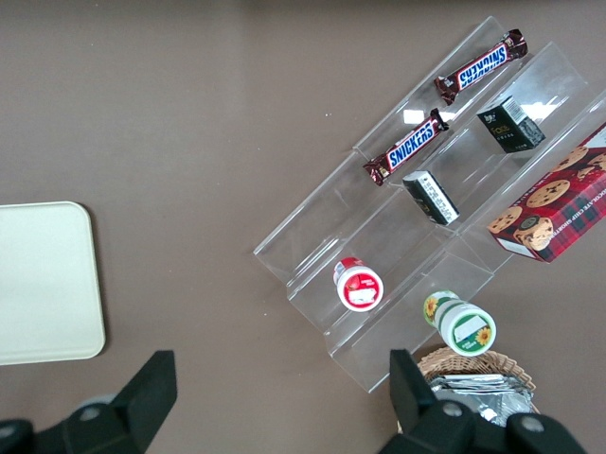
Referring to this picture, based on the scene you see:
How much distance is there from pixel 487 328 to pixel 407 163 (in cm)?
28.4

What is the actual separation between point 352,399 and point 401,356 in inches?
23.14

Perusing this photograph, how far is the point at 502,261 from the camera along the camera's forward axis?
0.527 meters

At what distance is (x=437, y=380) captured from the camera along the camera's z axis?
600mm

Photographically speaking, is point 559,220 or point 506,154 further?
point 506,154

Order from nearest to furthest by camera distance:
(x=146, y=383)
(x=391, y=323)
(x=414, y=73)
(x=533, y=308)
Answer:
1. (x=146, y=383)
2. (x=391, y=323)
3. (x=414, y=73)
4. (x=533, y=308)

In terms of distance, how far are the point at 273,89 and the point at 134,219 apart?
0.989 feet

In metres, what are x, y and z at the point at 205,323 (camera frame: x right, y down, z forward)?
(-0.172, 0.167, 0.627)

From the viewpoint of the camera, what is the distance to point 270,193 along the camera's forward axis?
1.987ft

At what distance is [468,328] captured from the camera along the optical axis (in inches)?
15.38

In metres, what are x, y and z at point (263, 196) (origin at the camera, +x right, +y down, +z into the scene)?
(-0.073, -0.045, 0.606)

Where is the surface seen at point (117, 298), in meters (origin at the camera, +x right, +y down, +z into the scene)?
(-0.312, 0.121, 0.617)

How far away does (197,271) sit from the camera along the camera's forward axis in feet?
2.020

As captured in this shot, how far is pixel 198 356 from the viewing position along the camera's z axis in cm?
63.4

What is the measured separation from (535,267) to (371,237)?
28.1 cm

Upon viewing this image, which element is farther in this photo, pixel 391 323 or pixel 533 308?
pixel 533 308

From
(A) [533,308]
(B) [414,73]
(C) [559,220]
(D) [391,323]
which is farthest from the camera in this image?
(A) [533,308]

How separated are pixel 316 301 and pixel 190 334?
22.1cm

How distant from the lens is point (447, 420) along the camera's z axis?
9.6cm

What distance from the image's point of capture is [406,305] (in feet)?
1.719

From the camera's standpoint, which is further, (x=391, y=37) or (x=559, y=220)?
(x=391, y=37)

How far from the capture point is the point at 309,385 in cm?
64.6

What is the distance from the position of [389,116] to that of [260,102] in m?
0.203
